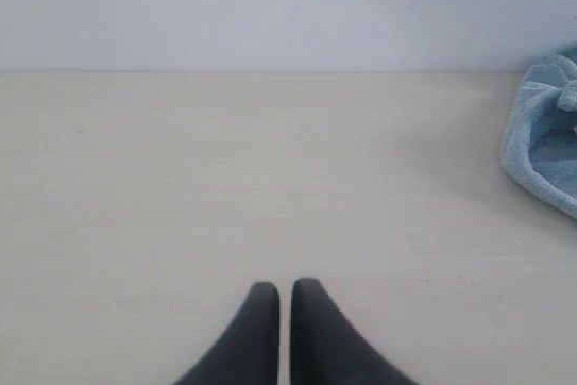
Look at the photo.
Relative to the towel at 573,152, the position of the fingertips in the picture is lower.
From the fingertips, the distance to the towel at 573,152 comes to 44 cm.
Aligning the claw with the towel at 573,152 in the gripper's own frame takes 25 cm right and 5 cm down.
